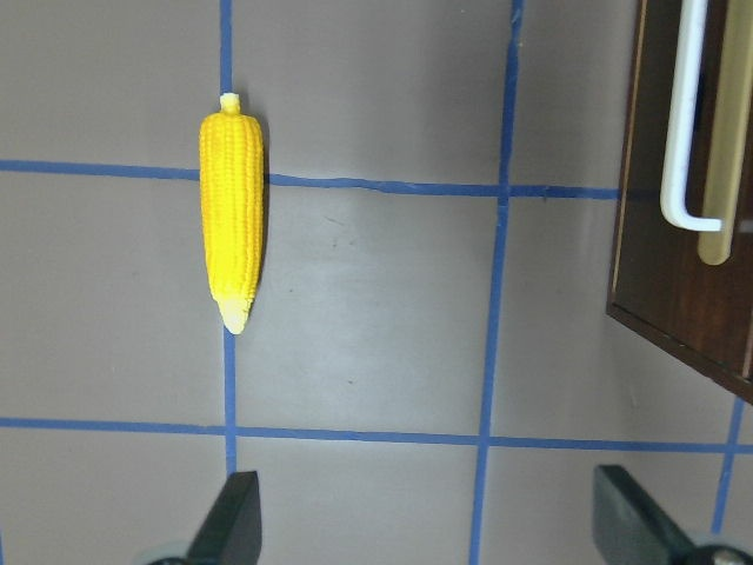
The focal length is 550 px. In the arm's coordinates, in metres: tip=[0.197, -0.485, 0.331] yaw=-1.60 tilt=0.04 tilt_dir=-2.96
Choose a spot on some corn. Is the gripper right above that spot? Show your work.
Corn: at (231, 146)
Where the gripper would land: (392, 289)
Gap right in the image ~ -0.125 m
Gap up in the image ~ 0.125 m
Image right, in the arm's axes = (cos(yaw), sin(yaw)) = (cos(-1.60), sin(-1.60)) = (-0.029, -1.000)
Image up, in the arm's axes = (-sin(yaw), cos(yaw)) = (1.000, -0.029)
Move = gap right * image right + gap up * image up = -0.125 * (-0.029, -1.000) + 0.125 * (1.000, -0.029) = (0.129, 0.121) m
New position = tip + move = (0.197, -0.485) + (0.129, 0.121) = (0.326, -0.364) m
Distance to move = sqrt(0.129**2 + 0.121**2) = 0.177 m
Lined up (within 0.02 m)? 0.177 >= 0.02, so no
